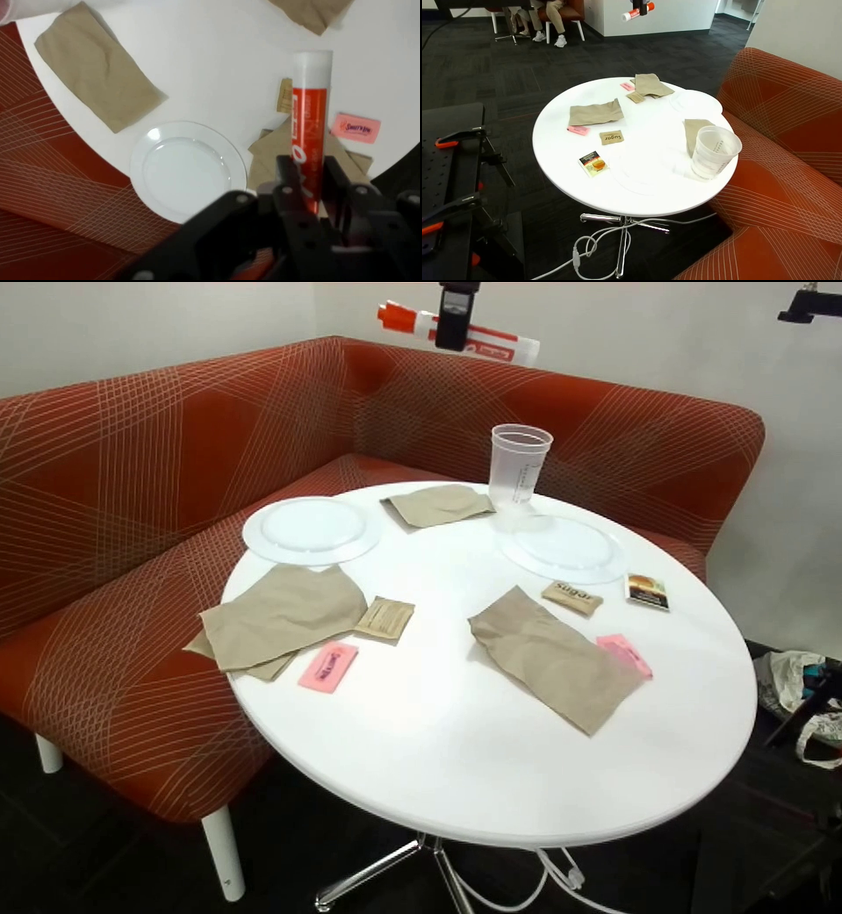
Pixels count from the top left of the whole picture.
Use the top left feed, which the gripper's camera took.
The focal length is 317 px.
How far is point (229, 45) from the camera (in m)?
0.413
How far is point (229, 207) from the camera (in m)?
0.114
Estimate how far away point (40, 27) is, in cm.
43.3
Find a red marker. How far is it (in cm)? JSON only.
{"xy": [313, 111], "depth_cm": 14.4}
